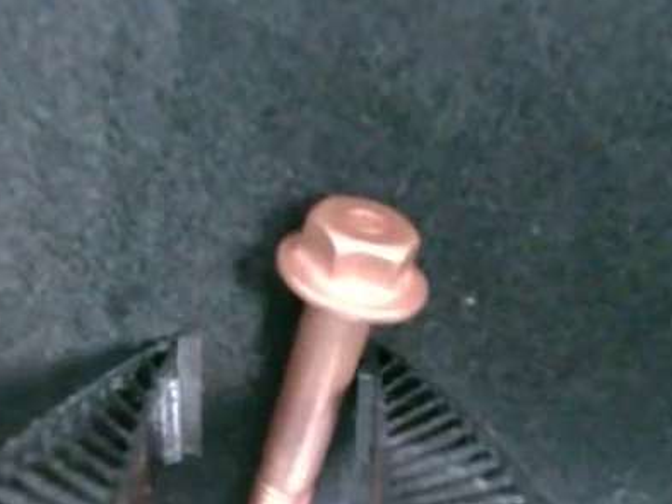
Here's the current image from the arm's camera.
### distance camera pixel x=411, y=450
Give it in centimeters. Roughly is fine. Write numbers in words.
Ten centimetres.

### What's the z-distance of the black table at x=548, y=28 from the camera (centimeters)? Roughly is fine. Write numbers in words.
Twelve centimetres.

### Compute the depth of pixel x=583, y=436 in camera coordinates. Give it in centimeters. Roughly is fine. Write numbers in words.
Fifteen centimetres.

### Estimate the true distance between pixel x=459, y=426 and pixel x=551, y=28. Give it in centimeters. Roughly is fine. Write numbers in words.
Six centimetres.

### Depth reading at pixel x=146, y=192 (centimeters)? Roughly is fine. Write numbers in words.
Twelve centimetres.

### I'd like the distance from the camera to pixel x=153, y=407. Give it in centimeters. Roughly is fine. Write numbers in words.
Eleven centimetres.

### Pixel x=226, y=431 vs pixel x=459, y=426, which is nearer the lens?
Pixel x=459, y=426.

